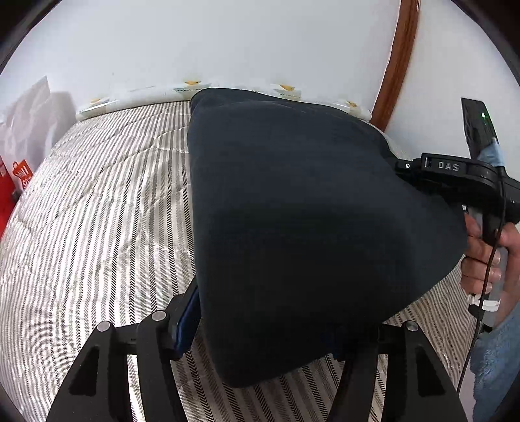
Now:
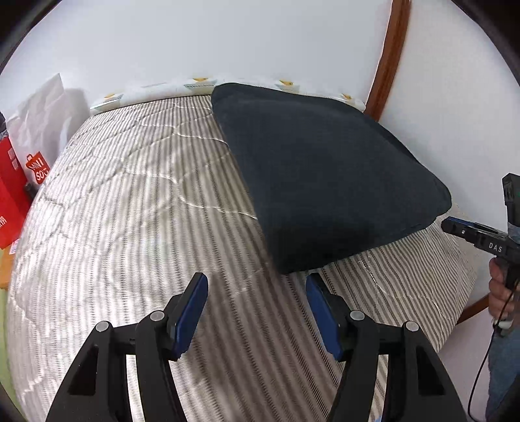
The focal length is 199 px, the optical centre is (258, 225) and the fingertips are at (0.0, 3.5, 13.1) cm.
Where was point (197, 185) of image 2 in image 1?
[167, 217]
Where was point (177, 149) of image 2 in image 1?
[151, 167]
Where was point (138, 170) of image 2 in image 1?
[106, 193]
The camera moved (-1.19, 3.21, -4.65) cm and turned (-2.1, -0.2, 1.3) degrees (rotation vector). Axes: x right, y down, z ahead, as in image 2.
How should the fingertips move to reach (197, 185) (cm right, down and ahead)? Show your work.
Same point in image 1: (167, 217)
Lens distortion: too large to triangulate
Depth ≈ 20.2 cm
Right of the camera ≈ -6.4 cm
Down from the camera ≈ -4.2 cm
Offset = (right, down, depth) − fingertips = (-6.4, -4.2, 20.2) − (0.0, 3.5, 13.1) = (-6.4, -7.7, 7.1) cm
Between the fingers? no
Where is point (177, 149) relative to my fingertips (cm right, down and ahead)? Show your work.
Same point in image 1: (151, 167)
Lens distortion: too large to triangulate
Depth ≈ 24.3 cm
Right of the camera ≈ -11.1 cm
Down from the camera ≈ -10.3 cm
Offset = (right, down, depth) − fingertips = (-11.1, -10.3, 24.3) − (0.0, 3.5, 13.1) = (-11.1, -13.8, 11.2) cm
Between the fingers? no
